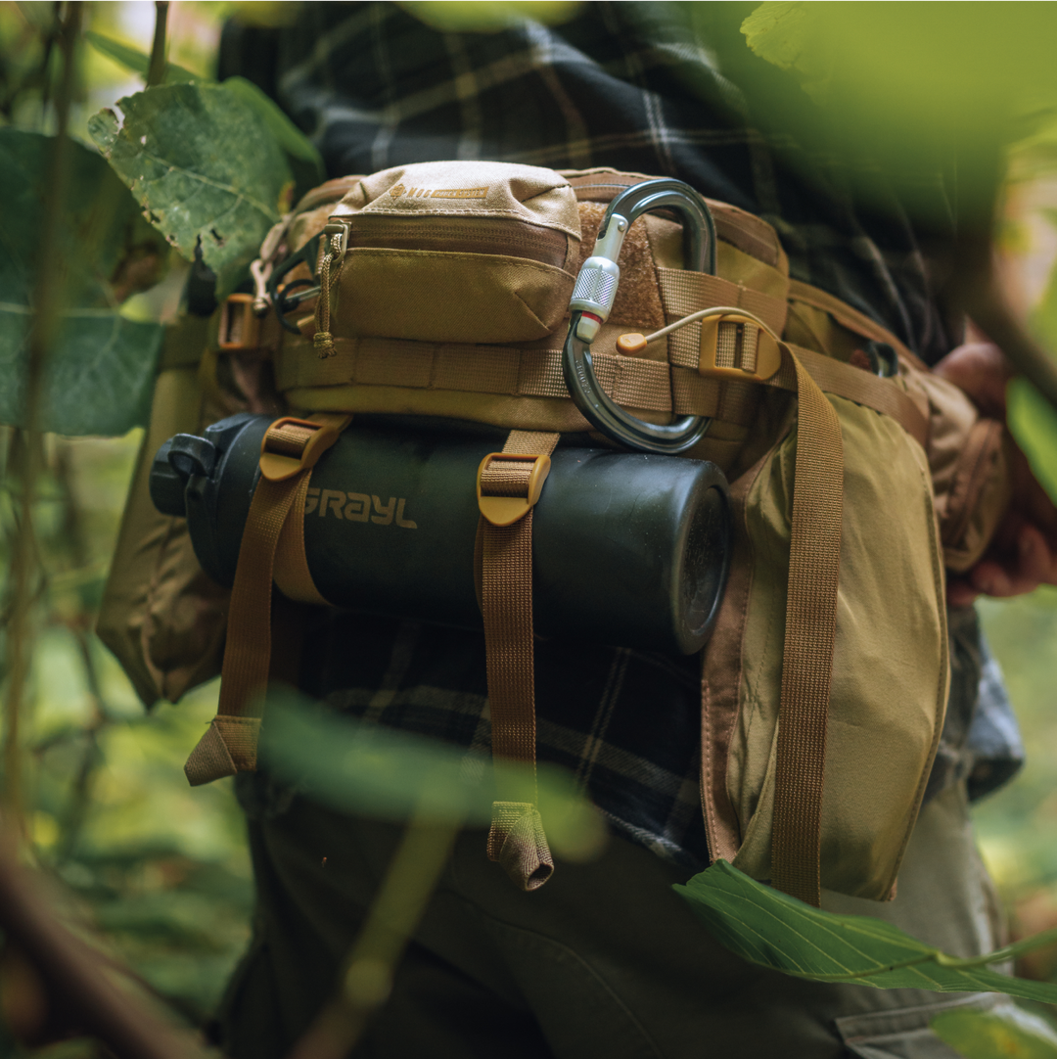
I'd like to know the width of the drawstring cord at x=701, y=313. 0.004 m
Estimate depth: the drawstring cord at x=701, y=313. 0.492 m
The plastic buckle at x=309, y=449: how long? 0.044 m
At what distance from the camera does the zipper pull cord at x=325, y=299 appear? 0.503 m
